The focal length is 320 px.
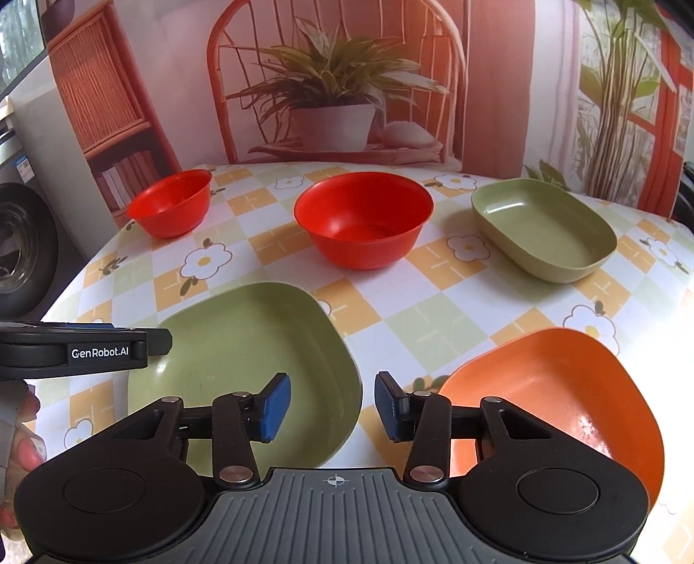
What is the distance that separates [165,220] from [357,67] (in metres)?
0.362

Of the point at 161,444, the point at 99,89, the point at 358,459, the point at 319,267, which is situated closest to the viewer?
the point at 161,444

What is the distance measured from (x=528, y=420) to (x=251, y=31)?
554 millimetres

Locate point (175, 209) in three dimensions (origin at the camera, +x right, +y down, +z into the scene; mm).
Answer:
(-171, -101, 315)

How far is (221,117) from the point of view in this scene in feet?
1.599

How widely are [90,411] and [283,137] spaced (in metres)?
0.515

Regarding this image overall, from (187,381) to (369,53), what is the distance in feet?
1.607

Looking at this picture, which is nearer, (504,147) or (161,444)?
(161,444)

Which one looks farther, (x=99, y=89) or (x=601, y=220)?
(x=99, y=89)

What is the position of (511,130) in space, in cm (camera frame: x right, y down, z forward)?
(30.1, -28.8, 42.6)

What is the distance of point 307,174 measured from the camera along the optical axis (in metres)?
0.432

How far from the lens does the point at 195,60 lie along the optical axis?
0.389 metres

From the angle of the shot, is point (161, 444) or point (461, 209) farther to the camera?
point (461, 209)

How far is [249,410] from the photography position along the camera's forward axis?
0.092m

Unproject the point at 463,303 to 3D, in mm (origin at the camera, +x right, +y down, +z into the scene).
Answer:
(104, 0, 241)

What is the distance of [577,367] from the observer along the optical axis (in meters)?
0.166

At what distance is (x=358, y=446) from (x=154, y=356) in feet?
0.458

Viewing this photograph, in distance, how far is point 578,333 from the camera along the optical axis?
0.547 feet

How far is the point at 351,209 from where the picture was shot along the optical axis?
1.027 feet

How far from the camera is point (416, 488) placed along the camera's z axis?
0.054 m

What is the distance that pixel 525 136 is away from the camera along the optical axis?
424mm

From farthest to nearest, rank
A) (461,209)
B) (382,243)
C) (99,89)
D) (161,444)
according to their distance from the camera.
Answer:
1. (99,89)
2. (461,209)
3. (382,243)
4. (161,444)

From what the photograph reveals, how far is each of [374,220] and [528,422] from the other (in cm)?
26.9
